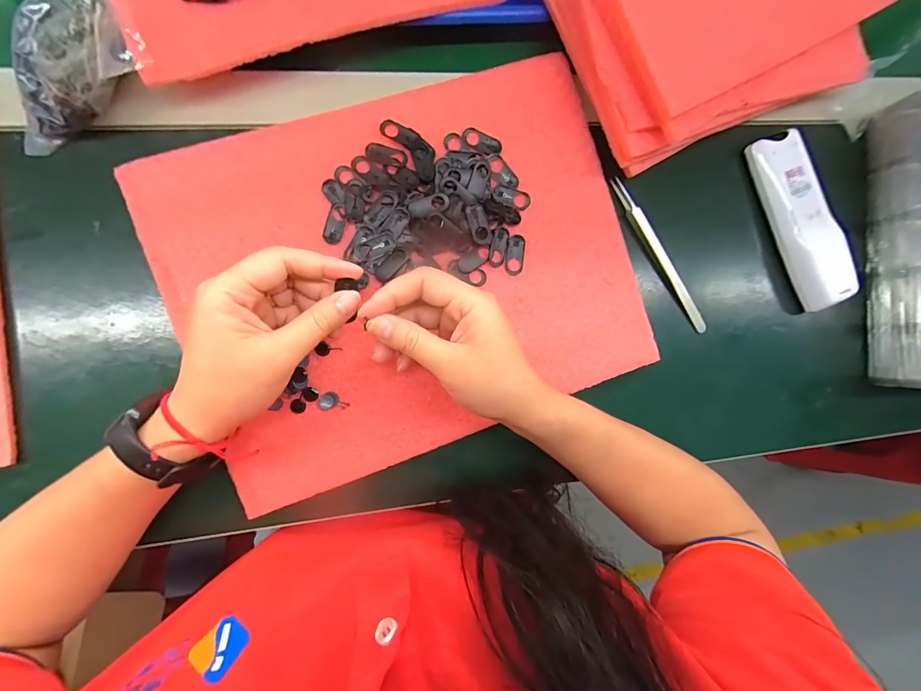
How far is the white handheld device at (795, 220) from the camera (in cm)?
36.0
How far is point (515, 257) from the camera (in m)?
0.320
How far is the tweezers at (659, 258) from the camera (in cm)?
34.8
